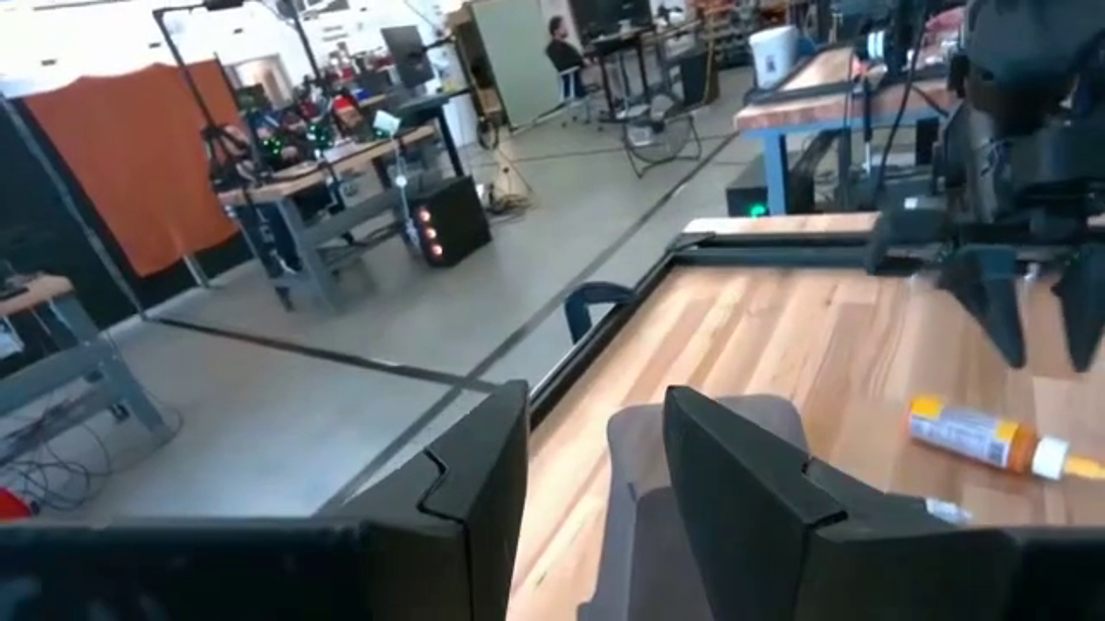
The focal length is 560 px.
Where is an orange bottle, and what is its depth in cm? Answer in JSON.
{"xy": [1003, 442], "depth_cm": 38.7}
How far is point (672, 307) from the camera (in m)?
0.738
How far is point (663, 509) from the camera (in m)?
0.444
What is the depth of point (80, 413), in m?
2.543
